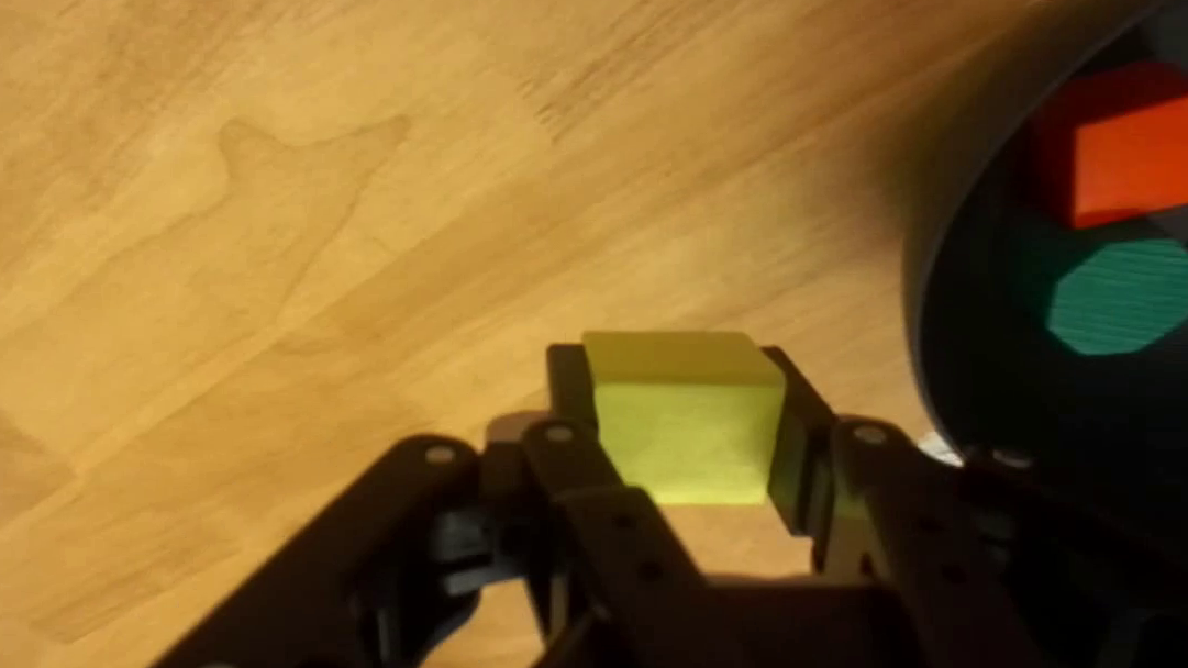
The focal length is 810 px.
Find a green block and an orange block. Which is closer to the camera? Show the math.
Green block: pixel (686, 386), depth ≈ 14.5 cm
Orange block: pixel (1125, 122), depth ≈ 20.7 cm
Compare the depths: 14.5 < 20.7
Answer: green block
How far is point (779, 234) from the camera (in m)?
0.268
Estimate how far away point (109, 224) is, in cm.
29.0
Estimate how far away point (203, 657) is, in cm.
8.2
